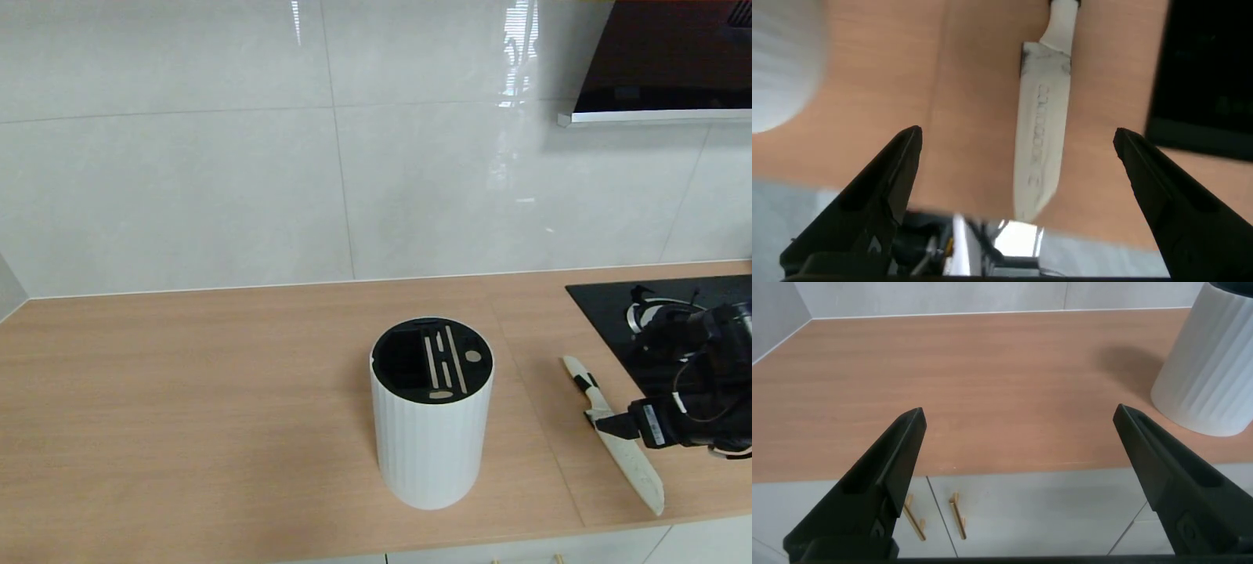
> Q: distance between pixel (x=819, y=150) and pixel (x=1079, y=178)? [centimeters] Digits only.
26
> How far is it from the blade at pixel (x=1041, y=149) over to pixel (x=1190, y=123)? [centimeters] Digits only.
15
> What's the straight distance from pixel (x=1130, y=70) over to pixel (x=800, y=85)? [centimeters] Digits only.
30
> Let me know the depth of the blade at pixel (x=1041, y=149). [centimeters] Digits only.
24
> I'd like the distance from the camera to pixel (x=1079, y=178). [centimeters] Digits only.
25
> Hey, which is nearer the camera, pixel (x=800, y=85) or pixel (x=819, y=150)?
pixel (x=800, y=85)
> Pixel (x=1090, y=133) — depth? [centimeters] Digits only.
25
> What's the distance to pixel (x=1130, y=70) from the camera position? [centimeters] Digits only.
24
